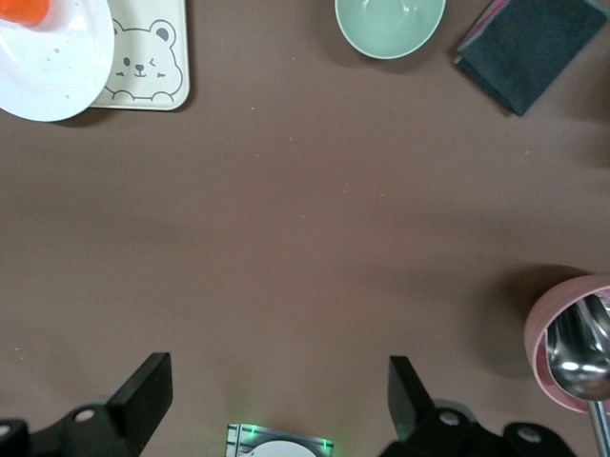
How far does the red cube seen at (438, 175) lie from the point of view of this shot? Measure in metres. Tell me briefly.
I'd need a view that shows the red cube, and this one doesn't.

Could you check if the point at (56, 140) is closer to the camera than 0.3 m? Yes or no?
no

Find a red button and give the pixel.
I can't answer that: there isn't a red button in the photo.

